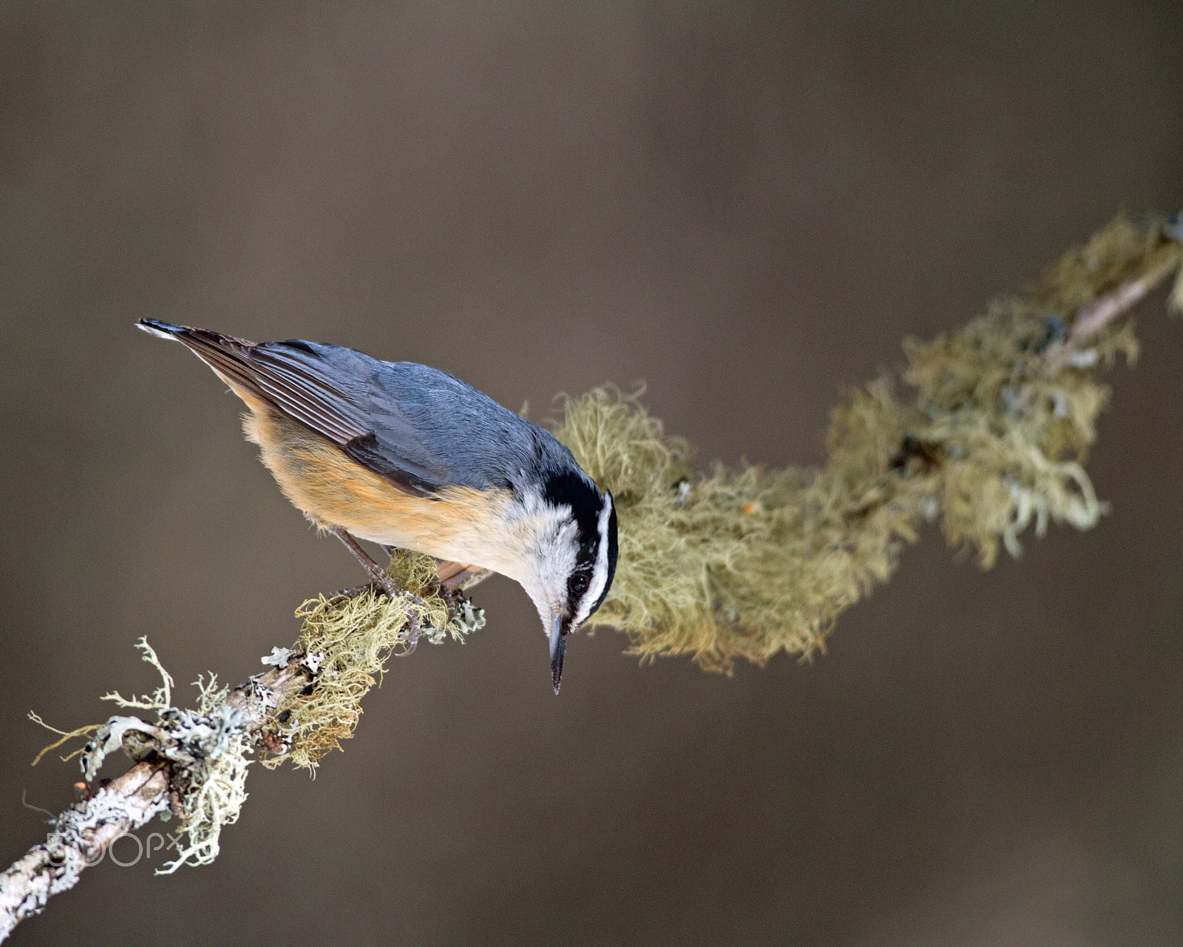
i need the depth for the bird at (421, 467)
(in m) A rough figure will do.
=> 0.21 metres, roughly.
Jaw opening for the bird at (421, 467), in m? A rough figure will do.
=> Best guess: 0.04 metres.
